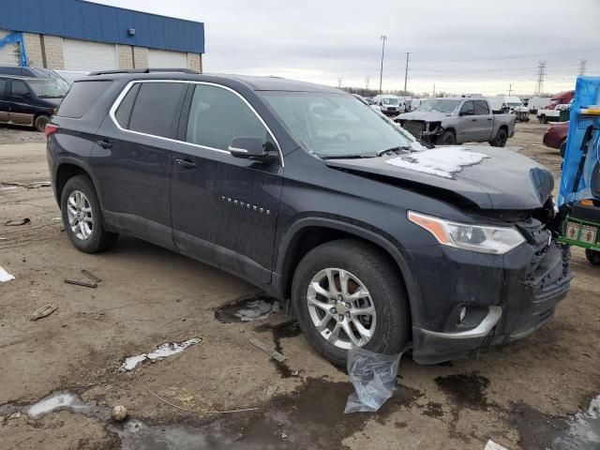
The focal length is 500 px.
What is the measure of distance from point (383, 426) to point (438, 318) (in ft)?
2.16

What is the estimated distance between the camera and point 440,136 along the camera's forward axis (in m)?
15.8

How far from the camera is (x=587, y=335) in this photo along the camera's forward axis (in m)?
3.84

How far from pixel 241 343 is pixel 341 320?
2.69 feet

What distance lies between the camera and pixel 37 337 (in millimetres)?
3551

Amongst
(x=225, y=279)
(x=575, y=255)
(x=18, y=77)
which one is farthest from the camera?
(x=18, y=77)

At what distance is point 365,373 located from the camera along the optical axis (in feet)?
10.1

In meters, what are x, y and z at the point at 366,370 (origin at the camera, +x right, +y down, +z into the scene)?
(0.41, 0.90, 3.08)

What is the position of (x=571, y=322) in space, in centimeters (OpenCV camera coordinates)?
(219, 79, 403)

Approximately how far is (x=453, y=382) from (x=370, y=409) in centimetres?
66

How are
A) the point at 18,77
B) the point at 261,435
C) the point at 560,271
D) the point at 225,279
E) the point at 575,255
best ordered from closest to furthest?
the point at 261,435, the point at 560,271, the point at 225,279, the point at 575,255, the point at 18,77

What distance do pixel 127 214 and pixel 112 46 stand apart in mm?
33707

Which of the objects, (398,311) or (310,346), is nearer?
(398,311)

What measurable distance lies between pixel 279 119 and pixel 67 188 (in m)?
2.85

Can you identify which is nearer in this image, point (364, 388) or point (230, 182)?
point (364, 388)

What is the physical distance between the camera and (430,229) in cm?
275

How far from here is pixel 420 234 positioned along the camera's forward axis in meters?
2.77

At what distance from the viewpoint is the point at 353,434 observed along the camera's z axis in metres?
2.66

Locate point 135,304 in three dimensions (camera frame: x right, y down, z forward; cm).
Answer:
(-137, 66, 415)

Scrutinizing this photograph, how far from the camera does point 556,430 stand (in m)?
2.74

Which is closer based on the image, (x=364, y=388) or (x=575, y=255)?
(x=364, y=388)

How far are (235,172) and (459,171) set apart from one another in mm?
1546

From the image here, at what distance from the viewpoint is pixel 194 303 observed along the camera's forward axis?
13.8ft
